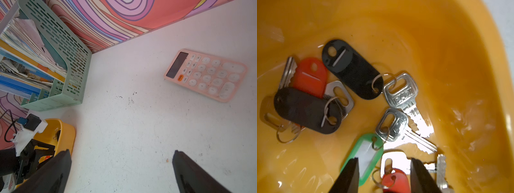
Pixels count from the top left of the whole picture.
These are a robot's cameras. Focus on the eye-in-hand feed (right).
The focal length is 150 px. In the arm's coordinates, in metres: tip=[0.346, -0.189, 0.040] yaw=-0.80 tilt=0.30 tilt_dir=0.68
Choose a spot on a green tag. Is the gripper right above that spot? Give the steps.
Green tag: at (367, 158)
Spot straight below the gripper: (381, 145)
Gap right in the image ≈ -0.012 m
Gap up in the image ≈ -0.009 m
Image right, in the arm's axes = (cos(yaw), sin(yaw)) = (cos(-0.80), sin(-0.80)) = (0.697, -0.717)
Image up, in the arm's axes = (-sin(yaw), cos(yaw)) = (0.717, 0.697)
Move = gap right · image right + gap up · image up = -0.012 · (0.697, -0.717) + (-0.009) · (0.717, 0.697) = (-0.015, 0.002) m
Goal = tip + move = (0.346, -0.189) + (-0.015, 0.002) = (0.331, -0.187) m
Distance to move = √((-0.015)² + 0.002²) = 0.015 m
Lined up (within 0.02 m)? 0.015 < 0.02, so yes
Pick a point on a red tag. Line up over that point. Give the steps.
Red tag: at (397, 182)
Spot straight below the gripper: (381, 145)
Gap right in the image ≈ 0.012 m
Gap up in the image ≈ -0.030 m
Image right, in the arm's axes = (cos(yaw), sin(yaw)) = (cos(-0.80), sin(-0.80)) = (0.697, -0.717)
Image up, in the arm's axes = (-sin(yaw), cos(yaw)) = (0.717, 0.697)
Move = gap right · image right + gap up · image up = 0.012 · (0.697, -0.717) + (-0.030) · (0.717, 0.697) = (-0.013, -0.030) m
Goal = tip + move = (0.346, -0.189) + (-0.013, -0.030) = (0.333, -0.219) m
Distance to move = √((-0.013)² + (-0.030)²) = 0.033 m
Lined up before moving (within 0.02 m)? 0.033 ≥ 0.02, so no
